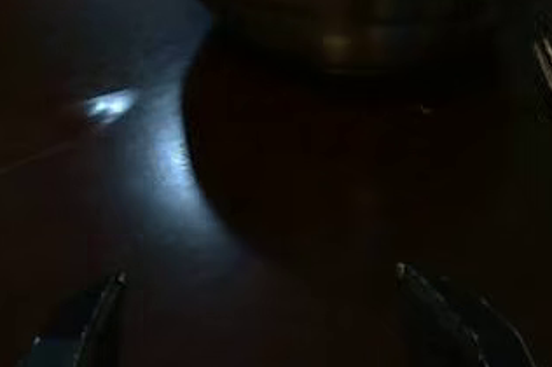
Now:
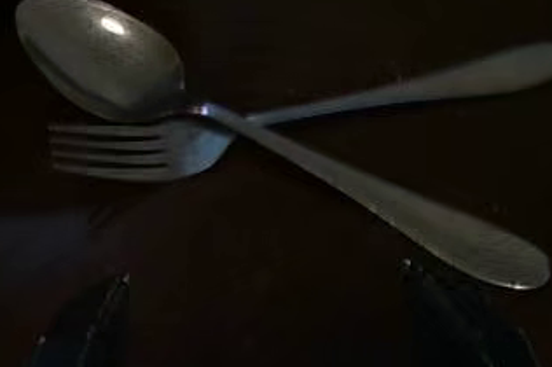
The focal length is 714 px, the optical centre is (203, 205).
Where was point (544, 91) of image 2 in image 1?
out of view
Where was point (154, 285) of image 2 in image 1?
out of view
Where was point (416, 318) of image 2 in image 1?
on the gripper
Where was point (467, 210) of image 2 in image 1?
out of view
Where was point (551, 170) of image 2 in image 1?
out of view
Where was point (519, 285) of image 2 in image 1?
out of view
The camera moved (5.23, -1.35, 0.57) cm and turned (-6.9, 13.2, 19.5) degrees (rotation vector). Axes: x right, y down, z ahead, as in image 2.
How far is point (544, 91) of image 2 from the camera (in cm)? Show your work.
In image 1: out of view, so can't triangulate
Depth ≈ 22.8 cm
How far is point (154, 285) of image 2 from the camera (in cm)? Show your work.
In image 1: out of view, so can't triangulate
Depth ≈ 20.3 cm
